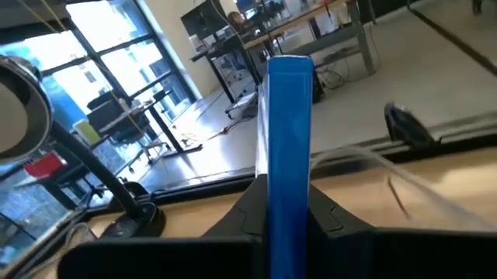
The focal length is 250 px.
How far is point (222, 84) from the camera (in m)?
3.755
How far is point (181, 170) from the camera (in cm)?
284.9
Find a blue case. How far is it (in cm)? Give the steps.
Location: (290, 69)
Edges: (268, 167), (308, 168)
Span in pixels = √((308 - 268)² + (168 - 167)²) = 40 px
Real span ≈ 1.1 cm
Depth = focal length · real span / span in pixels = 250 · 1.1 / 40 = 6.9 cm
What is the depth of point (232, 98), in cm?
378.7
